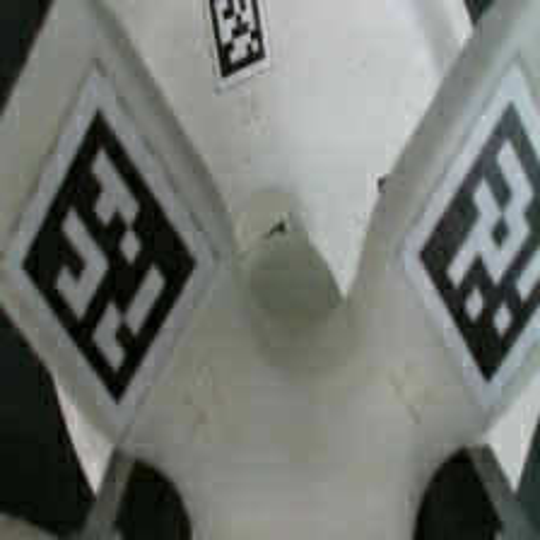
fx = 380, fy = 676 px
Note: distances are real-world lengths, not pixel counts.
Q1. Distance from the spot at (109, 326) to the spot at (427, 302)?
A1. I'd say 0.05 metres.

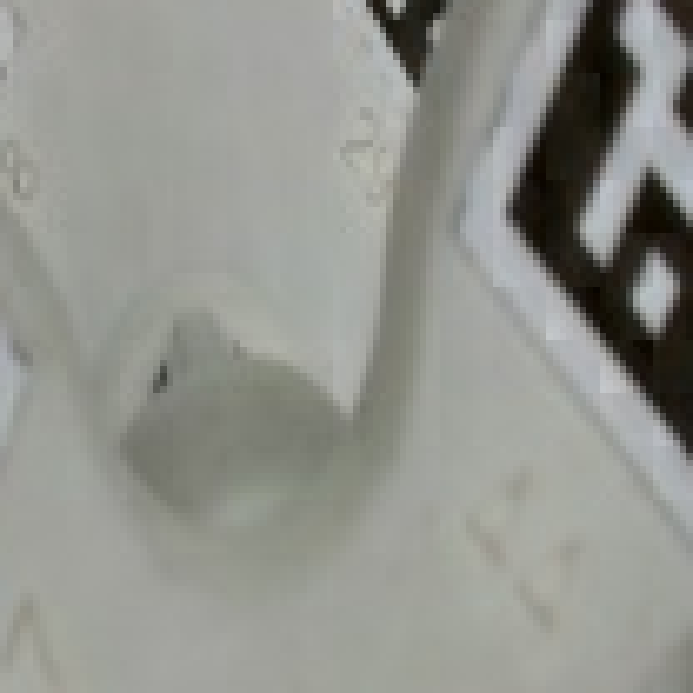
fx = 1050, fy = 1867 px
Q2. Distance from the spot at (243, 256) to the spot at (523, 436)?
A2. I'd say 0.11 metres.

